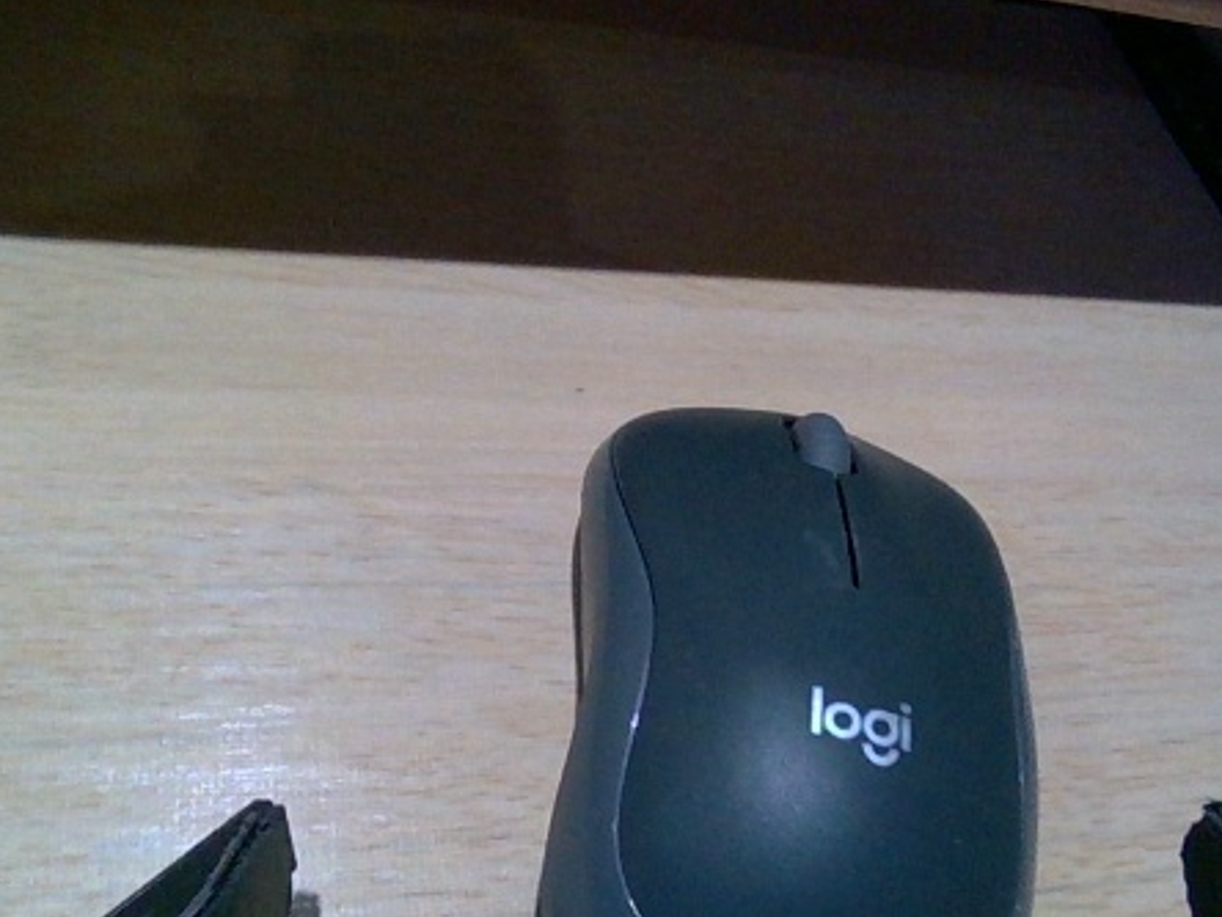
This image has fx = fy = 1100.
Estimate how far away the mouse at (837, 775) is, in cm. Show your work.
Actual span: about 5.1 cm
Edge pixels: (568, 747), (1036, 797)
Span in the image = sqrt((1036 - 568)^2 + (797 - 747)^2) = 471 px
Depth = focal length * actual span / span in the image = 1100 * 5.1 / 471 = 11.9 cm
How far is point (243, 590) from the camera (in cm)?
14.3
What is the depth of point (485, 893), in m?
0.129
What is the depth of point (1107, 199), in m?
0.238
